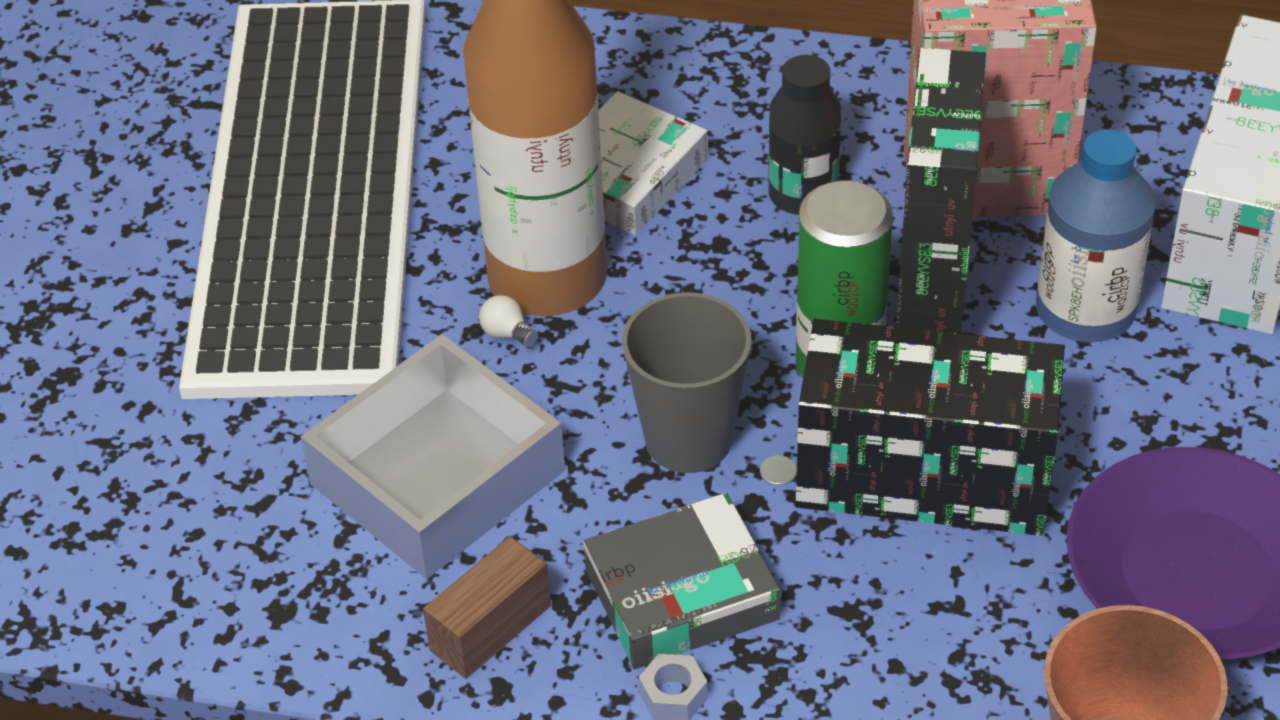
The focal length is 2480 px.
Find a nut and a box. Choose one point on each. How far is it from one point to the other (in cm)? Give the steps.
Nut: at (673, 672), depth ≈ 135.2 cm
Box: at (940, 189), depth ≈ 139.1 cm
Offset in the image plane ≈ 30.5 cm
Depth offset = 139.1 - 135.2 = 3.9 cm
Total distance = √(offset in the image plane² + depth offset²) = √(30.5² + 3.9²) = 30.7 cm
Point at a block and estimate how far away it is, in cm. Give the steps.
Pixel: (487, 607)
Edge pixels: (433, 653), (541, 560)
Size in pixels = √((541 - 433)² + (653 - 560)²) = 143 px
Real size ≈ 7.9 cm
Depth = focal length × real size / size in pixels = 2480 × 7.9 / 143 = 137.0 cm
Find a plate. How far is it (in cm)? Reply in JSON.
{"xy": [1185, 543], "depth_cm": 140.7}
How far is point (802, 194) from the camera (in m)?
1.585
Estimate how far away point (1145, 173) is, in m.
1.616
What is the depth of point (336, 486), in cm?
143.1
